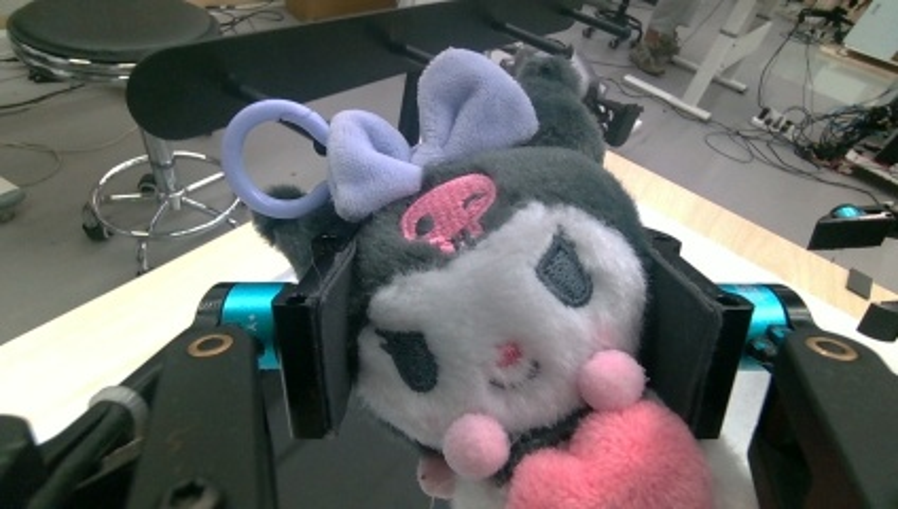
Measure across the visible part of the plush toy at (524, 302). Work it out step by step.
Physical size ≈ 6.2 cm
Endpoints: (356, 377), (649, 247)
Apparent size = √((649 - 356)² + (377 - 247)²) = 321 px
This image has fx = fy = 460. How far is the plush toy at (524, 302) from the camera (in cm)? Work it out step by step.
Depth = focal length × physical size / apparent size = 460 × 6.2 / 321 = 8.9 cm
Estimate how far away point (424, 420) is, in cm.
8.7
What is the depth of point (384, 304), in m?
0.088
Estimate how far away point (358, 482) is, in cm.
23.2
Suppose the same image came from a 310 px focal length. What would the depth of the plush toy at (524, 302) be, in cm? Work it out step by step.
Depth = focal length × physical size / apparent size = 310 × 6.2 / 321 = 6.0 cm
